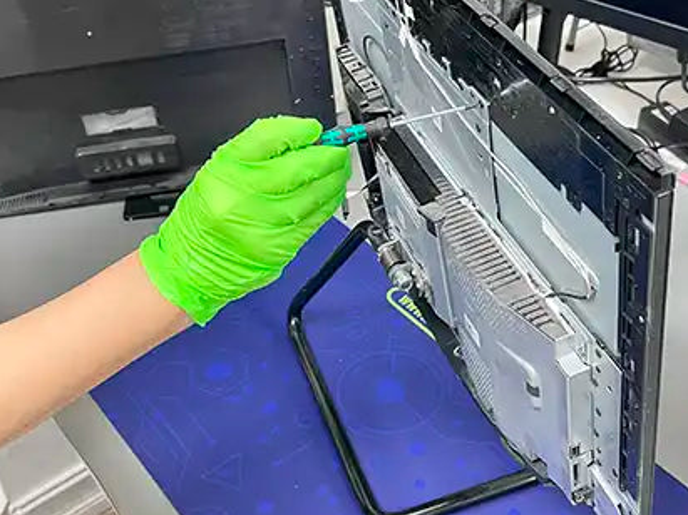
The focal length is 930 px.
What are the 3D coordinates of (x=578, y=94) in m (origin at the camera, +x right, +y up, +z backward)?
(0.13, 0.09, -0.49)

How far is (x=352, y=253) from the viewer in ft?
3.42

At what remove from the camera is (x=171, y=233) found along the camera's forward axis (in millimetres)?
768

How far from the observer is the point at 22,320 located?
2.42 feet

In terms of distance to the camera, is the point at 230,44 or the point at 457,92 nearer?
the point at 457,92

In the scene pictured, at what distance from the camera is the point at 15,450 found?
4.74 feet

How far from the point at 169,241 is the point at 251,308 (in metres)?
0.32

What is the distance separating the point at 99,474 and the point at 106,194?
0.95ft

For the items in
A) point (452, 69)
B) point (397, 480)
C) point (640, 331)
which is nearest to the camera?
point (640, 331)

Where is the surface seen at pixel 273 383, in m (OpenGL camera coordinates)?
(-0.07, -0.13, -0.99)

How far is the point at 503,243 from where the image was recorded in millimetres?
654

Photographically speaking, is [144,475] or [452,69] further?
[144,475]

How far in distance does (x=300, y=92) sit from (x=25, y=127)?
0.28 meters

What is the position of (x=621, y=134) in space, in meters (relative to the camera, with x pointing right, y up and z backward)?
(0.14, 0.06, -0.46)

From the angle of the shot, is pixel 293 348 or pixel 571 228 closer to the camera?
pixel 571 228

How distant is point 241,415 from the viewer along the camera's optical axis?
0.96 metres

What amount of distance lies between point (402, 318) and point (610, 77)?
48cm

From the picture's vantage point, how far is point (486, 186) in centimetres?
66

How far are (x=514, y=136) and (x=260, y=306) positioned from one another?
0.56 meters

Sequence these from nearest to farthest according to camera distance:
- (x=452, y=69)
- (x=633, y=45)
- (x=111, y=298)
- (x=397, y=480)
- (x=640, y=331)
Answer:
1. (x=640, y=331)
2. (x=452, y=69)
3. (x=111, y=298)
4. (x=397, y=480)
5. (x=633, y=45)

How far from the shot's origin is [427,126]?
712 millimetres

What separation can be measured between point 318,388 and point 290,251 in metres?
0.22

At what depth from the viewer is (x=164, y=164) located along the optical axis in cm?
101
